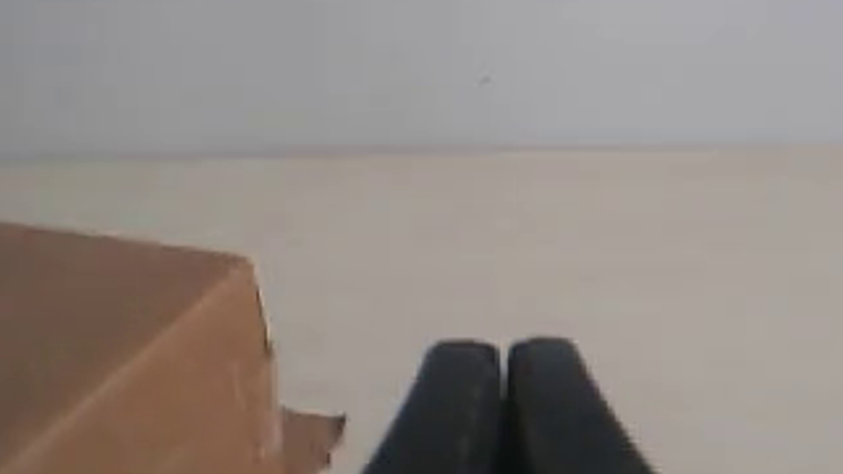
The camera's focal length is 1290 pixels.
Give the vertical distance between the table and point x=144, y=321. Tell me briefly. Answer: Its height is 10.4cm.
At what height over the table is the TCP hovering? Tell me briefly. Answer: I'd estimate 22.3cm.
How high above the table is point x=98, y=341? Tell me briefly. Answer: Its height is 10.4cm.
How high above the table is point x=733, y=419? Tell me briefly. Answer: Its height is 0.0cm.
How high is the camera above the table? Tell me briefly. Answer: It's 29.7cm up.
